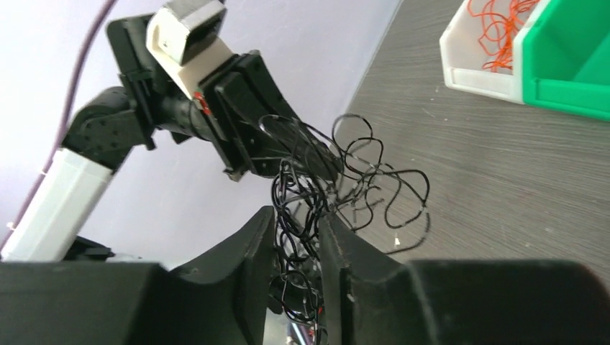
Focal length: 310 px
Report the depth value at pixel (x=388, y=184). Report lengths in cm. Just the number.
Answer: 49.9
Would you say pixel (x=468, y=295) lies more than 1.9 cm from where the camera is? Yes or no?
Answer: Yes
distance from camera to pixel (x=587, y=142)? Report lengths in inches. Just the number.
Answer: 11.2
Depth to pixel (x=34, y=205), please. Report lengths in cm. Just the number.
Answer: 32.8
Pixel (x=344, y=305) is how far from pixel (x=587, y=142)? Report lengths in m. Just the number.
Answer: 0.342
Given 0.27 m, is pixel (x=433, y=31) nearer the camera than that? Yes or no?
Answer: No
